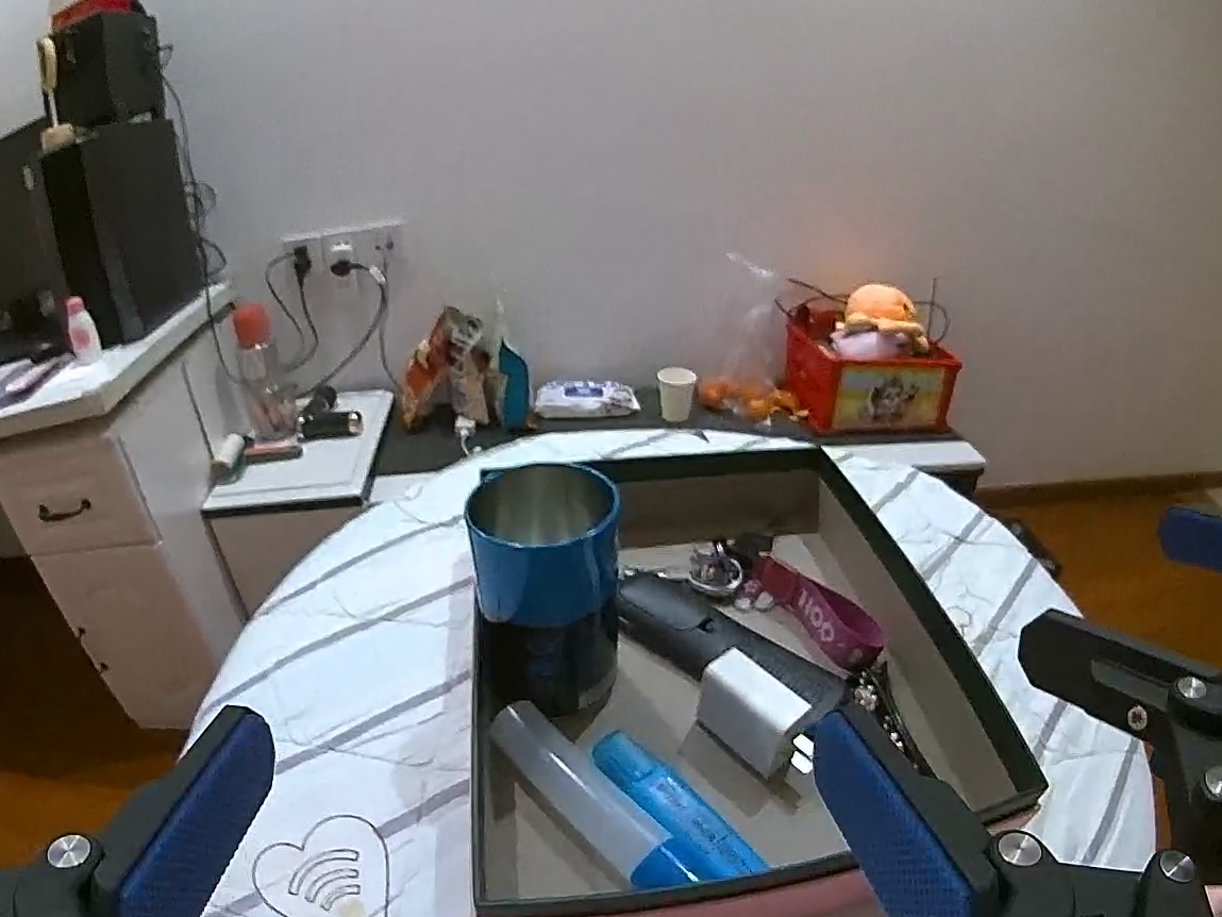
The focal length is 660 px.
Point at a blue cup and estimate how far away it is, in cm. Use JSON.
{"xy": [532, 593], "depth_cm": 26.4}
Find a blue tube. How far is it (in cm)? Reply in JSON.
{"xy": [709, 847], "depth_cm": 23.2}
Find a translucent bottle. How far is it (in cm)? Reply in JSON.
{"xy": [272, 396], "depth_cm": 113.6}
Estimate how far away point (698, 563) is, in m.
0.391
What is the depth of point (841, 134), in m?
1.030
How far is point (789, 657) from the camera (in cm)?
31.5
